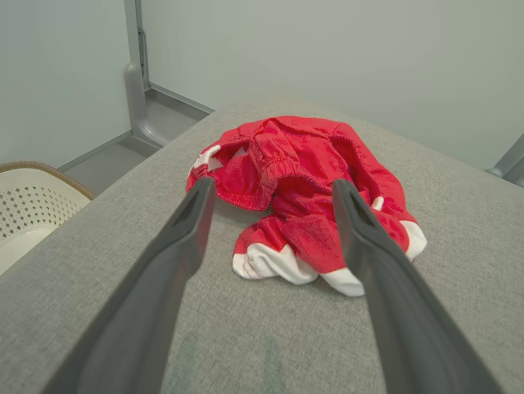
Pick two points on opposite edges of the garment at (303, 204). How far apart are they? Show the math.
True size ≈ 15.3 cm
Edges: (254, 121), (358, 296)
Size in pixels = √((358 − 254)² + (296 − 121)²) = 204 px
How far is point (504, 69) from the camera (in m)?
0.534
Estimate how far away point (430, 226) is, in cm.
26.5
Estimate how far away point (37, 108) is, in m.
0.493
